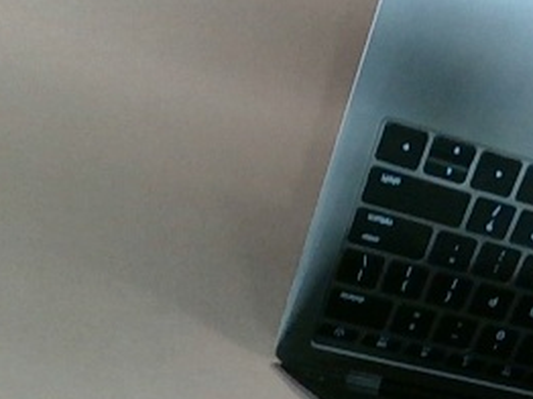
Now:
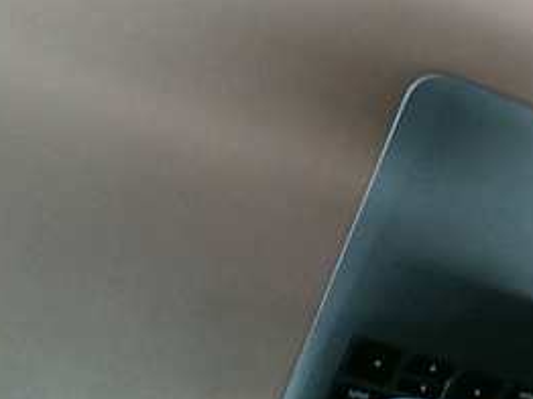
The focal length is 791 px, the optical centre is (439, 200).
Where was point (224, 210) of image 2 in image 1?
[262, 3]
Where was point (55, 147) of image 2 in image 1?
out of view
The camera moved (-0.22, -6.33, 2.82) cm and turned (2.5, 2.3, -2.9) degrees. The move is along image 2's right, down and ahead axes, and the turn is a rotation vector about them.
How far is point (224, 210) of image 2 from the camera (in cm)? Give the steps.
In image 1: (262, 3)
Lens distortion: small
Corrected for the turn = (262, 3) rotated by (-2.5, -2.3, 2.9) degrees = (240, 28)
Disparity in y = 28 - 210 = -182 px
Pixels from centre = 28 - 200 = -172 px
Depth = (focal length * move down - pixels from centre * move ahead) / disparity = (791 * (-6.33) - (-172) * 2.82) / (-182) = (-5007.03 - (-485.04)) / (-182) = -4521.99 / (-182) = 24.8 cm
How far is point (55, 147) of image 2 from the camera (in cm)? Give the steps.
In image 1: out of view, so can't triangulate
Depth by eye ~ 23.3 cm
